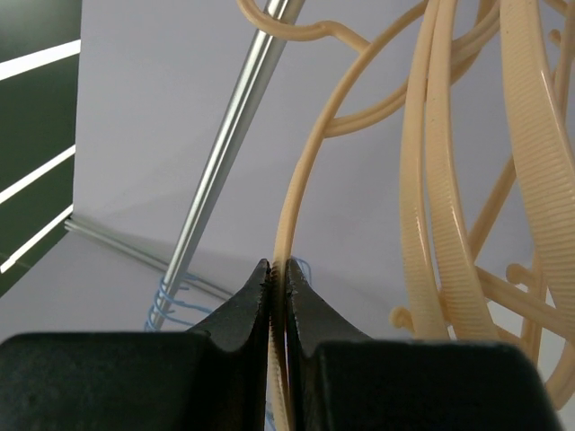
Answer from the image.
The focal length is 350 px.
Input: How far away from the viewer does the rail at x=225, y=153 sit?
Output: 0.264 meters
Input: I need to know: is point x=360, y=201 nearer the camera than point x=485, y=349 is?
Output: no
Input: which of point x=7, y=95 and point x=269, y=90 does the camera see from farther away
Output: point x=7, y=95
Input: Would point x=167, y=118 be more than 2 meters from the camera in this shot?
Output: no
